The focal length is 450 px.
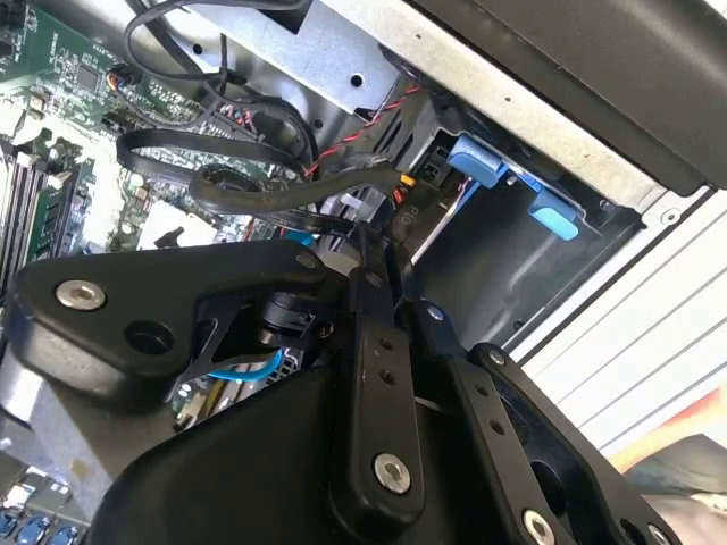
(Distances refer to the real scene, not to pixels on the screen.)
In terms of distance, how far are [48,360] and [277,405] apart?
3.5 cm

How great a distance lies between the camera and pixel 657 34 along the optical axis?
4.19 inches

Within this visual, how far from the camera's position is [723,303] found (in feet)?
1.077

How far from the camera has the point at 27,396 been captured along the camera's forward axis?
6.9cm

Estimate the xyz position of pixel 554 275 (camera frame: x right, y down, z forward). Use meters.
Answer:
(0.071, 0.002, 0.166)

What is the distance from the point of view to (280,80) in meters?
0.271

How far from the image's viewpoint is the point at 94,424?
0.214ft

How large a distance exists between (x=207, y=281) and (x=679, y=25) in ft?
0.407

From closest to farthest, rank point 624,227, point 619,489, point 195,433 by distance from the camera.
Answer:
point 195,433
point 619,489
point 624,227

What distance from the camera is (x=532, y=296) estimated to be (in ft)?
0.566

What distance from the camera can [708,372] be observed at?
366mm

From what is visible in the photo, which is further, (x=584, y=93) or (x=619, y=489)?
(x=584, y=93)

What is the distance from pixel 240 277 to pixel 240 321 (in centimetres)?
1.6

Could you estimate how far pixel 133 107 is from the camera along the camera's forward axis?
271mm

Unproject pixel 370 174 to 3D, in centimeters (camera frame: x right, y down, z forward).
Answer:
(0.3, -3.2, 15.2)

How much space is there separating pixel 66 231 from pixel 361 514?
1.143ft

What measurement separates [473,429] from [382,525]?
0.028m

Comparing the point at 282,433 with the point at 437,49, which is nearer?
the point at 282,433

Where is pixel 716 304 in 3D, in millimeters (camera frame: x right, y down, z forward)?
(262, 26, 329)

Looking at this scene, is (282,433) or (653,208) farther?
(653,208)

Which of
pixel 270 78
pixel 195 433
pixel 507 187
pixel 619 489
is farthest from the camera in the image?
pixel 270 78

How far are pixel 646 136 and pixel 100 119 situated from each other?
29.9cm

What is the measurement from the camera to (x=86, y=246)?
33.2cm
